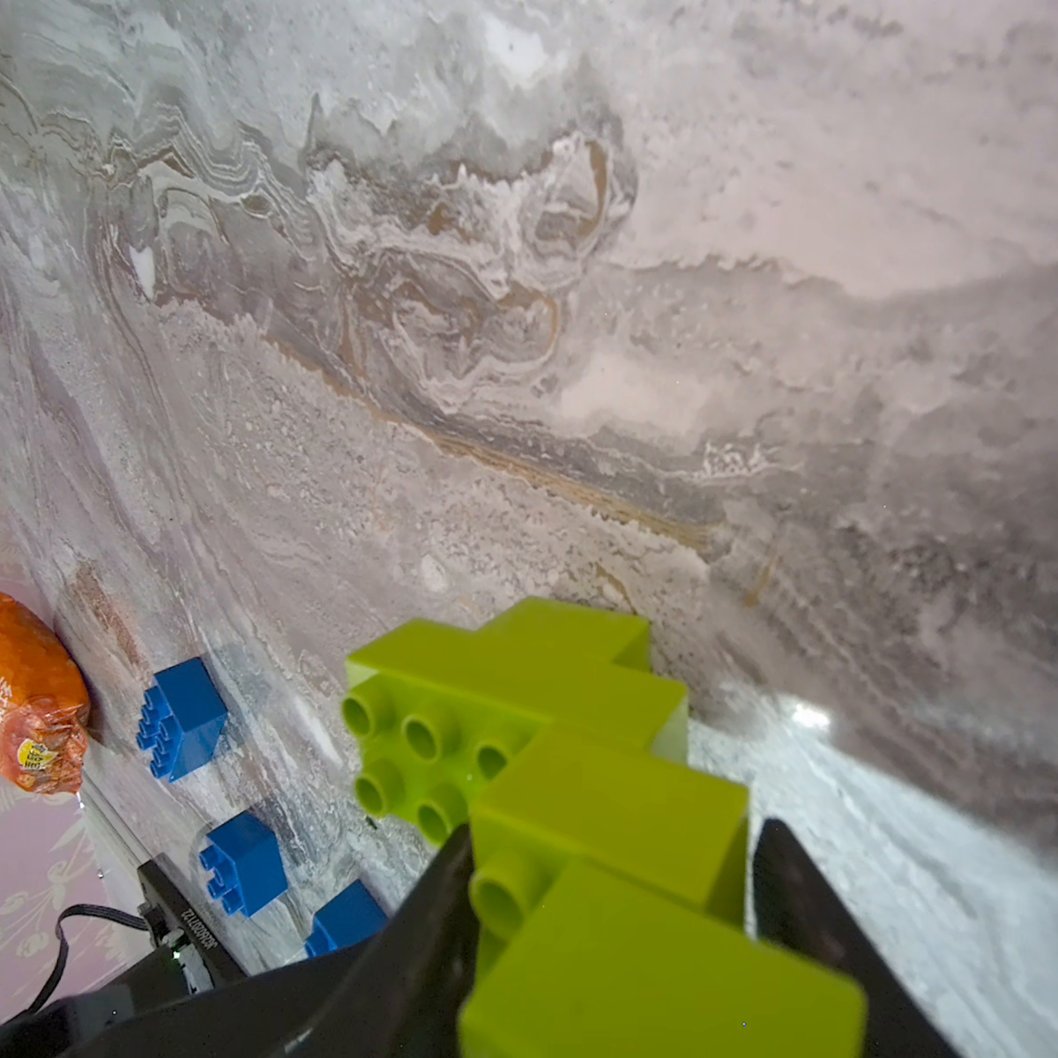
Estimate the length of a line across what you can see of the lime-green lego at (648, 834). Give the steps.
True span ≈ 3.7 cm
Edges: (472, 834), (747, 834)
Span in pixels = 747 - 472 = 275 px
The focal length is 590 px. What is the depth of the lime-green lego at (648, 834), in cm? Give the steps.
Distance = focal length × true span / span in pixels = 590 × 3.7 / 275 = 7.9 cm
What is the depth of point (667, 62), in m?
0.10
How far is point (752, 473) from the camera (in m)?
0.10
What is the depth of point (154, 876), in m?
0.45
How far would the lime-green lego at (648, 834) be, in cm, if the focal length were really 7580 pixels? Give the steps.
Distance = focal length × true span / span in pixels = 7580 × 3.7 / 275 = 102.0 cm
